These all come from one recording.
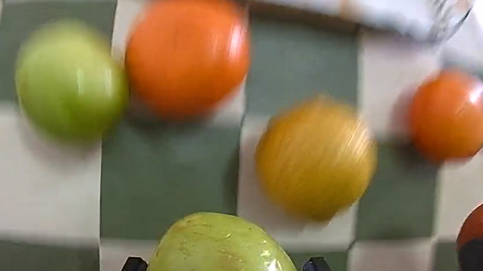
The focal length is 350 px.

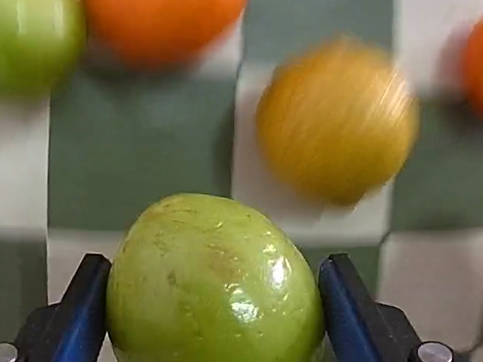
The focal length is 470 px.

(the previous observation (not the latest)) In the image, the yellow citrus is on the right.
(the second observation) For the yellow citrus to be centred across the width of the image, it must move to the left.
